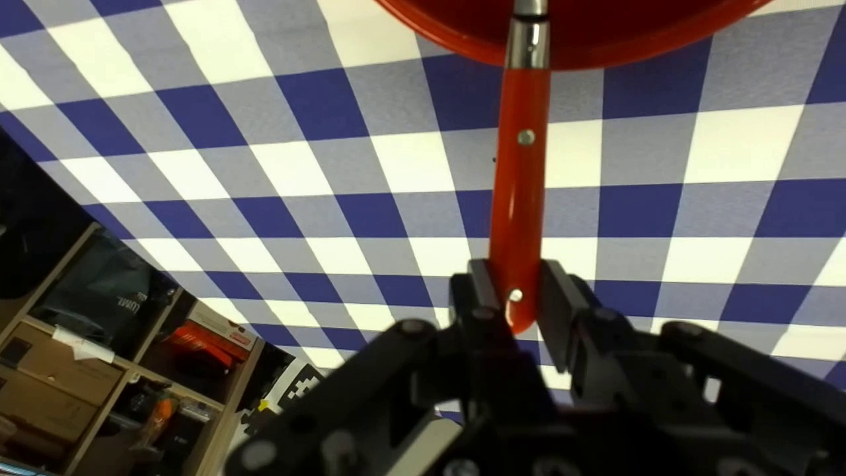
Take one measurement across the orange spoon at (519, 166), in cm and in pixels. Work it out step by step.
Actual span ~ 1.6 cm
Opposite edges: (495, 165), (545, 168)
Apparent span = sqrt((545 - 495)**2 + (168 - 165)**2) = 50 px
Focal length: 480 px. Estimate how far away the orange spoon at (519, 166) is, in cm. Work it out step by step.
Distance = focal length * actual span / apparent span = 480 * 1.6 / 50 = 15.4 cm
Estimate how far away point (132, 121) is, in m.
0.307
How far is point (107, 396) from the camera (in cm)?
160.5
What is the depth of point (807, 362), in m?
0.356
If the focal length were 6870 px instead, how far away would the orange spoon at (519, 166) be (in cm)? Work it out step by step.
Distance = focal length * actual span / apparent span = 6870 * 1.6 / 50 = 219.8 cm
